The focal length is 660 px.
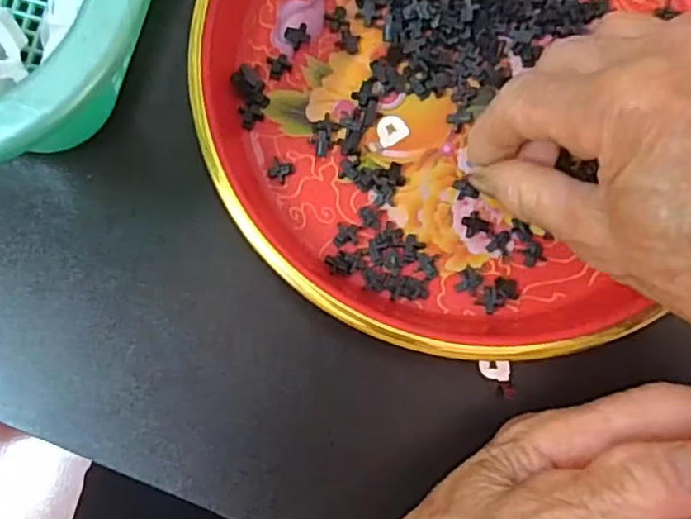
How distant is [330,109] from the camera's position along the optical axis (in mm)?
271

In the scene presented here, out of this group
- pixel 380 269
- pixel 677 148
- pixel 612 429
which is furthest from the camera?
pixel 380 269

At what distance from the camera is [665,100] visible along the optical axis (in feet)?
0.596

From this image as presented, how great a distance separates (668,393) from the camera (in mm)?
222

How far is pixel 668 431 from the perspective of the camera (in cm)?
21.5

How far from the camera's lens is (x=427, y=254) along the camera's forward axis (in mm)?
266

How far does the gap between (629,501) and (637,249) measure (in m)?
0.071

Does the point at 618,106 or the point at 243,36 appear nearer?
the point at 618,106

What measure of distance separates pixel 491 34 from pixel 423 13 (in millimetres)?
29

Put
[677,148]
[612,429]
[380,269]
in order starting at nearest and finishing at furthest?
[677,148] → [612,429] → [380,269]

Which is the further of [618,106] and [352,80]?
[352,80]

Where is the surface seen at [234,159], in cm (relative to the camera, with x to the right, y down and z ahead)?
(-4.5, -4.0, 26.2)

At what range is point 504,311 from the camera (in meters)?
0.266

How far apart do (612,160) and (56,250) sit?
210 mm

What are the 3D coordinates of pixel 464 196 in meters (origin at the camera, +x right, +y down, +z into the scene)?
(0.047, -0.025, 0.271)

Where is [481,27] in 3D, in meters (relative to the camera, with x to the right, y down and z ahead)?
(0.054, -0.094, 0.275)

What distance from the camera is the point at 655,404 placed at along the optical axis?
220 mm

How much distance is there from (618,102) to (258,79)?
0.141 metres

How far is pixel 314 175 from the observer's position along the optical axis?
10.57 inches

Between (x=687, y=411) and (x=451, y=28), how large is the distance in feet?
0.541

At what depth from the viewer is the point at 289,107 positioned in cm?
27.2

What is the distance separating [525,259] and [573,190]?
0.053m
